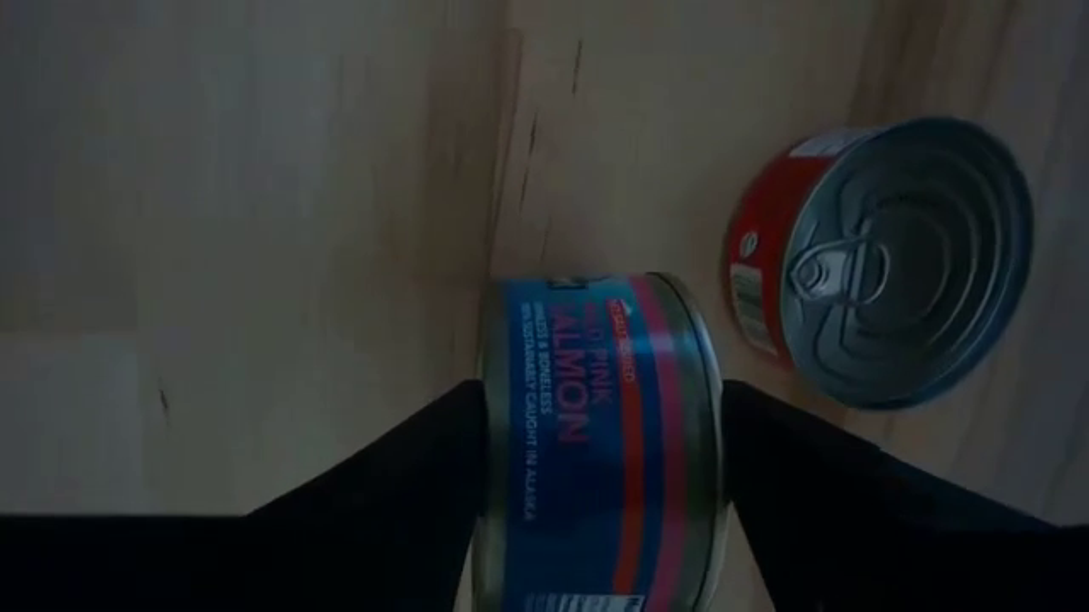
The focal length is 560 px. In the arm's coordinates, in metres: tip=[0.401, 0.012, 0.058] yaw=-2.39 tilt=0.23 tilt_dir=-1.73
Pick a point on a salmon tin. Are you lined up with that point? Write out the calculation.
Salmon tin: at (596, 427)
Where the gripper would land: (604, 405)
Gap right in the picture ≈ -0.005 m
Gap up in the picture ≈ 0.001 m
Picture right, in the arm's axes = (cos(yaw), sin(yaw)) = (cos(-2.39), sin(-2.39)) = (-0.731, -0.683)
Picture up, in the arm's axes = (-sin(yaw), cos(yaw)) = (0.683, -0.731)
Move = gap right · picture right + gap up · picture up = -0.005 · (-0.731, -0.683) + 0.001 · (0.683, -0.731) = (0.004, 0.003) m
Goal = tip + move = (0.401, 0.012) + (0.004, 0.003) = (0.405, 0.015) m
Distance to move = √(0.004² + 0.003²) = 0.005 m
Lined up (within 0.02 m)? 0.005 < 0.02, so yes
